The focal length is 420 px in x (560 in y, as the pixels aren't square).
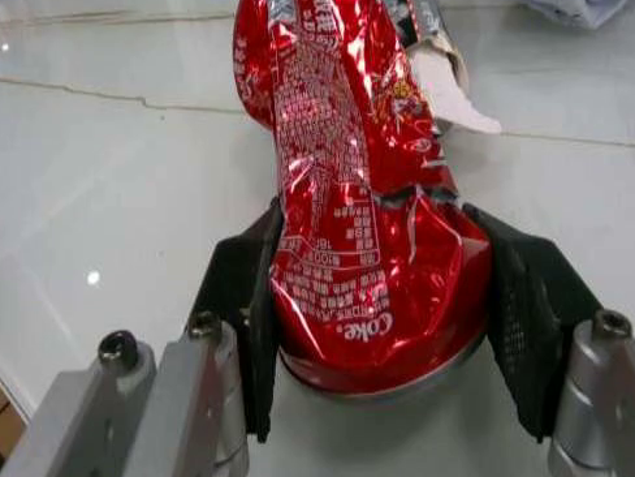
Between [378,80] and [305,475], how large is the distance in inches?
3.71

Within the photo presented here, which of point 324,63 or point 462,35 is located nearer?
point 324,63

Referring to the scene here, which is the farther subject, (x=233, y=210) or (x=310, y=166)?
(x=233, y=210)

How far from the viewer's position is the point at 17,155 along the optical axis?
230 mm

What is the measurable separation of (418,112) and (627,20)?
145mm

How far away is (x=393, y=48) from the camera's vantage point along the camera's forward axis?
145 millimetres

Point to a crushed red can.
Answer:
[351, 202]

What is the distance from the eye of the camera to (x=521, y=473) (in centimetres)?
9.3

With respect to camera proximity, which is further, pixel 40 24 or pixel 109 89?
pixel 40 24

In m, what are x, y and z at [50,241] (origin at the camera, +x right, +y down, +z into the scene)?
(-0.110, 0.001, 0.176)

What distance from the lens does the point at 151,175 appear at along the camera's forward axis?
0.632 ft

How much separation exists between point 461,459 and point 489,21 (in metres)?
0.191

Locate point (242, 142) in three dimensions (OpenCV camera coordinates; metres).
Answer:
(-0.034, -0.033, 0.195)

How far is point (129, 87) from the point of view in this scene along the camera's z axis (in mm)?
257

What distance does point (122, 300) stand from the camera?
0.485ft

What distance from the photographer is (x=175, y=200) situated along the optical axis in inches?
7.01

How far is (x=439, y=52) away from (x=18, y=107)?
0.259m

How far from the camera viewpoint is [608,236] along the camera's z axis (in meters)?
0.125
